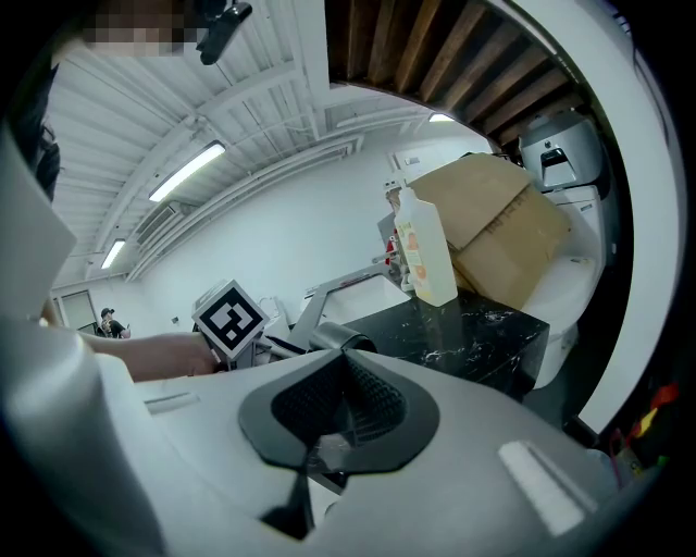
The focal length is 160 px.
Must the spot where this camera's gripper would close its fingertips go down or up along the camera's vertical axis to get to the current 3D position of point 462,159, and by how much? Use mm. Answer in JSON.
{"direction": "up", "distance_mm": 479}

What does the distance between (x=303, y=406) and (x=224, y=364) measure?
143 mm

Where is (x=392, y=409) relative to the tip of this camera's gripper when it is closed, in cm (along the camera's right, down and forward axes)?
(2.8, 1.1, -4.4)

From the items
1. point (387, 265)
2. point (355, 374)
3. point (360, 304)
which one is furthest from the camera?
point (387, 265)

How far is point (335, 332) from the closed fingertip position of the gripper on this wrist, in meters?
0.166

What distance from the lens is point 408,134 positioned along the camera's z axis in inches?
98.30

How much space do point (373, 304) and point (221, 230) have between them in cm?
329.6

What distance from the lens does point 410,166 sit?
258.5 centimetres

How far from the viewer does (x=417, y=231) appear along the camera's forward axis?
307 millimetres

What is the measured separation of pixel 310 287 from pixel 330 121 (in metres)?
2.649

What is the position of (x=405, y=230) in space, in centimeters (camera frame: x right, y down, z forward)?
(12.8, -9.5, 34.4)

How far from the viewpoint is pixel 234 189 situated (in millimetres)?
2184

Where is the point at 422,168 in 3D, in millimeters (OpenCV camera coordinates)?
(1405, -1960, 2586)

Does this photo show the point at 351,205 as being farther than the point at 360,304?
Yes

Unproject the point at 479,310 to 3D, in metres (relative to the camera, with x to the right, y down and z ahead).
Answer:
(0.252, 0.072, 0.259)

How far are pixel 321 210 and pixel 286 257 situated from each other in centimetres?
100.5

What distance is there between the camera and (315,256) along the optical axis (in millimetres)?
2754

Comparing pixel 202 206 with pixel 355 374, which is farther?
pixel 202 206

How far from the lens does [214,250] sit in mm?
2682

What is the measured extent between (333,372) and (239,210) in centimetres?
342.8

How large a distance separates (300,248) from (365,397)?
2.815 m

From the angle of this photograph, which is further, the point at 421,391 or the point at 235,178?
the point at 235,178

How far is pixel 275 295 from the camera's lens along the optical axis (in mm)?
2828

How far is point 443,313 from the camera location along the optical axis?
0.305 m

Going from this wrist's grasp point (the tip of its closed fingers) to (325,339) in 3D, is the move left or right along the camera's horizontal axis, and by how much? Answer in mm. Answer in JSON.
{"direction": "left", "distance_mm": 29}

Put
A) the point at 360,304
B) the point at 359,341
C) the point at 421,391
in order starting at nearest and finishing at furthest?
1. the point at 421,391
2. the point at 359,341
3. the point at 360,304

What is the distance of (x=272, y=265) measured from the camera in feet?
9.048
